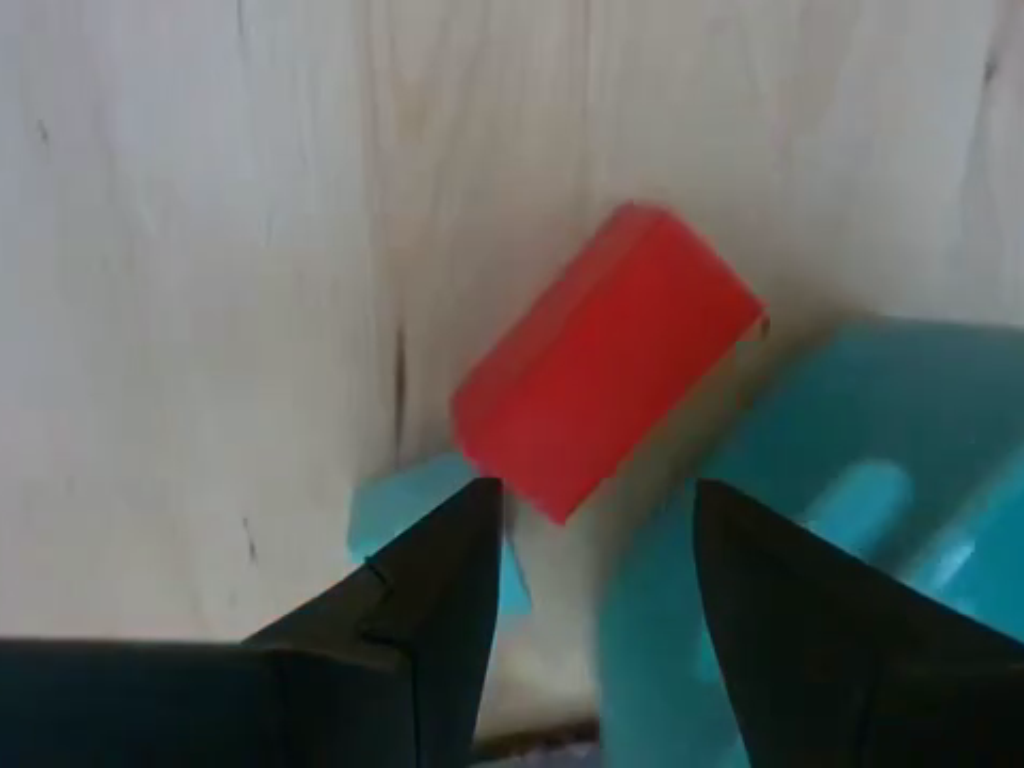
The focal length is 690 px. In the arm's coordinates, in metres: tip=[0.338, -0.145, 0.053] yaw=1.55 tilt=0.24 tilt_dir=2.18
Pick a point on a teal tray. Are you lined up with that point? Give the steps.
Teal tray: pixel (958, 532)
Spot straight below the gripper: (555, 449)
Error right in the image ≈ 0.051 m
Error up in the image ≈ -0.001 m
Image right, in the arm's axes = (cos(yaw), sin(yaw)) = (cos(1.55), sin(1.55)) = (0.021, 1.000)
Image up, in the arm's axes = (-sin(yaw), cos(yaw)) = (-1.000, 0.021)
Move = error right × image right + error up × image up = 0.051 × (0.021, 1.000) + (-0.001) × (-1.000, 0.021) = (0.002, 0.051) m
Target = tip + move = (0.338, -0.145) + (0.002, 0.051) = (0.340, -0.094) m
Length of the move = √(0.002² + 0.051²) = 0.051 m
Lined up (within 0.02 m)? 0.051 ≥ 0.02, so no
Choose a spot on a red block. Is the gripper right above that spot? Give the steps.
Red block: pixel (604, 357)
Spot straight below the gripper: (555, 449)
Error right in the image ≈ 0.010 m
Error up in the image ≈ 0.019 m
Image right, in the arm's axes = (cos(yaw), sin(yaw)) = (cos(1.55), sin(1.55)) = (0.021, 1.000)
Image up, in the arm's axes = (-sin(yaw), cos(yaw)) = (-1.000, 0.021)
Move = error right × image right + error up × image up = 0.010 × (0.021, 1.000) + 0.019 × (-1.000, 0.021) = (-0.019, 0.010) m
Target = tip + move = (0.338, -0.145) + (-0.019, 0.010) = (0.319, -0.135) m
Length of the move = √((-0.019)² + 0.010²) = 0.021 m
Lined up (within 0.02 m)? 0.021 ≥ 0.02, so no
